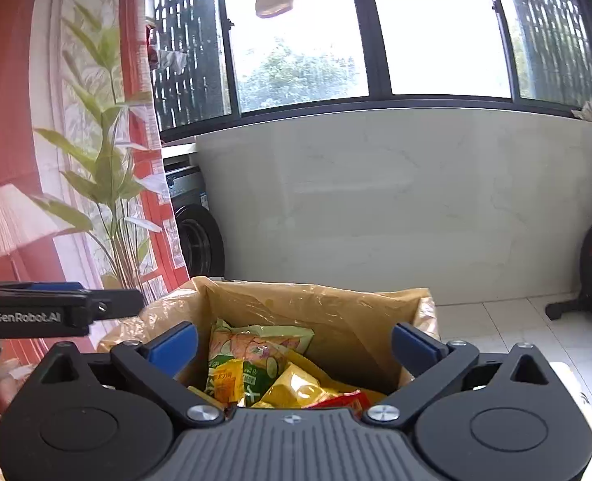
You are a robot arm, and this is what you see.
Is pixel (216, 284) at a shallower depth than pixel (157, 293)?
Yes
i need the depth for pixel (467, 197)
Report lengths in cm.
127.6 centimeters
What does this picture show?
A robotic gripper is in front of an open, brown-lined container of colorful snack packets, with a patterned curtain, a washing machine and windows behind it.
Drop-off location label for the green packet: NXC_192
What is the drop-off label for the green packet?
NXC_192
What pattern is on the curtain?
Green leafy plant stems
Estimate depth: the tall green plant at (106, 175). Report lengths in cm.
60.9 centimeters
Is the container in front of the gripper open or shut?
It is open at the top.
Find the distance between pixel (289, 402) and the camera. Report lengths in cm.
26.6 centimeters
